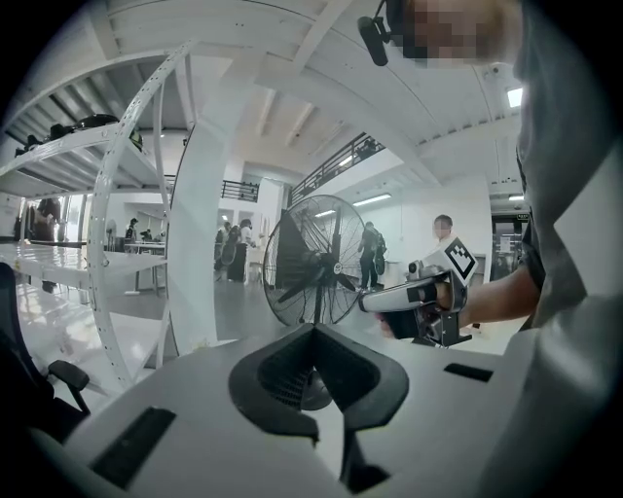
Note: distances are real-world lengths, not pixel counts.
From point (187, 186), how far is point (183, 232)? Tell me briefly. The Euclidean distance from point (187, 186) to point (183, 232) measures 24.1 cm.
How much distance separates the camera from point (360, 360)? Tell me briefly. Point (360, 360) has a depth from the camera of 6.3 cm.
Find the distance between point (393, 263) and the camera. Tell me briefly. Point (393, 263) appears at a camera distance of 306.9 cm.
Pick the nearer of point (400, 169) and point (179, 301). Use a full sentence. Between point (400, 169) and point (179, 301), the lens is nearest to point (179, 301).
